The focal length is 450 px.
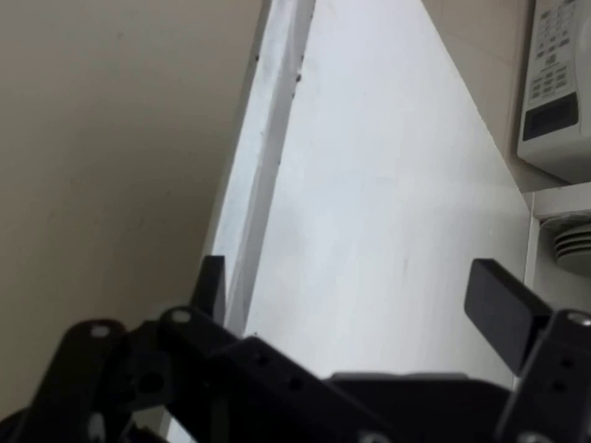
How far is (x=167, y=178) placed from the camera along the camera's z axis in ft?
1.567

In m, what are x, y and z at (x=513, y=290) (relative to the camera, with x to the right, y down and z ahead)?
(0.064, 0.020, 0.138)

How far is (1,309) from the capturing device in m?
0.398

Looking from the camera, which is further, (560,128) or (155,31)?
(560,128)

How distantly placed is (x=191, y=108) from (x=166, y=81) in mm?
38

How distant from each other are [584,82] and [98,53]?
59.8 cm

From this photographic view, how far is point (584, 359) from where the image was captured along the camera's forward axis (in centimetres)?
9.7

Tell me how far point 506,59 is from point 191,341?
0.761 m

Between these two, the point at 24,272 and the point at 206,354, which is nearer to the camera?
the point at 206,354

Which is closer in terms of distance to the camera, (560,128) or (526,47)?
(560,128)

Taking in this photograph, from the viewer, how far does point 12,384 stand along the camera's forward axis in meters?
0.397

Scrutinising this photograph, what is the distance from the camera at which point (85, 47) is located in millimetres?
448

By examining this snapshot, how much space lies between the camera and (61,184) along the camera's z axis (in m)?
0.430

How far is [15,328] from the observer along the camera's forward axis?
0.402m

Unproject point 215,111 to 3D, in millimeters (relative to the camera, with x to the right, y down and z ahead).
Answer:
(-91, -125, 507)

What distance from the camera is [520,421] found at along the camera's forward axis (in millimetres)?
75

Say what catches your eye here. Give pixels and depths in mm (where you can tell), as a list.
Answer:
- plain beige wall (47, 154): 426 mm
- flat white panel (386, 184)

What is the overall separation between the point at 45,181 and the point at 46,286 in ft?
0.333
